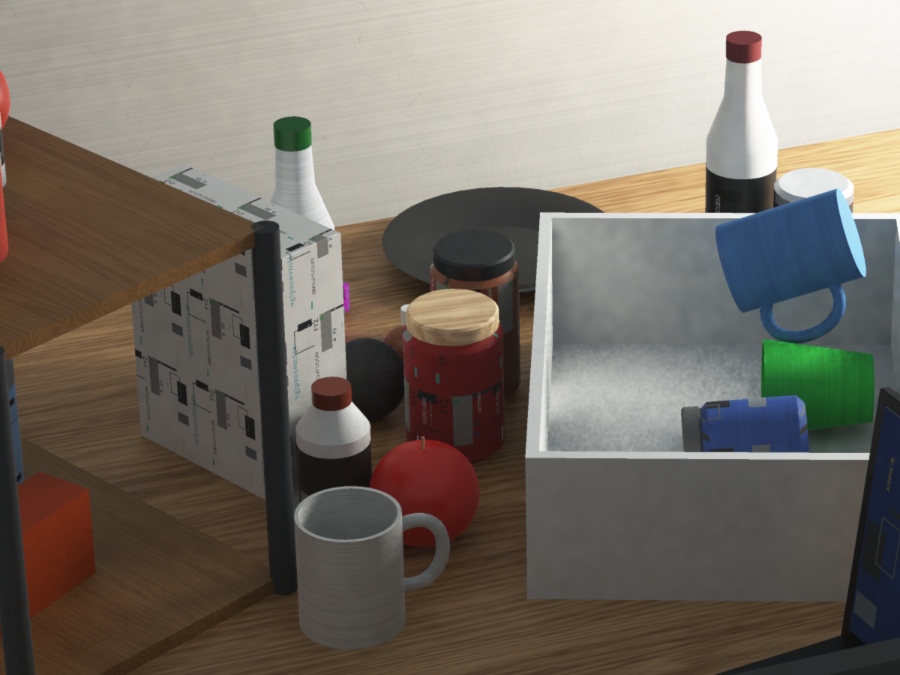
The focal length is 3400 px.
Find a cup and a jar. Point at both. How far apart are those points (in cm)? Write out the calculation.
Cup: at (820, 382), depth ≈ 265.5 cm
Jar: at (454, 372), depth ≈ 262.7 cm
Offset in the image plane ≈ 28.6 cm
Depth offset = 265.5 - 262.7 = 2.8 cm
Distance = sqrt(offset in the image plane^2 + depth offset^2) = sqrt(28.6^2 + 2.8^2) = 28.7 cm
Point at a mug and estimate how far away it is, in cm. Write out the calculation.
Position in the image: (357, 565)
Edges: (369, 488), (377, 644)
Size in pixels = sqrt((377 - 369)^2 + (644 - 488)^2) = 156 px
Actual size ≈ 11.4 cm
Distance = focal length * actual size / size in pixels = 3400 * 11.4 / 156 = 248.5 cm
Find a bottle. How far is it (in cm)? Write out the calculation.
Position in the image: (332, 440)
Edges: (330, 376), (335, 486)
Size in pixels = sqrt((335 - 330)^2 + (486 - 376)^2) = 110 px
Actual size ≈ 8.3 cm
Distance = focal length * actual size / size in pixels = 3400 * 8.3 / 110 = 256.5 cm
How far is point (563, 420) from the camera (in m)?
2.728
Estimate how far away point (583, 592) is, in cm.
249.5
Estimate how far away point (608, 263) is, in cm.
280.4
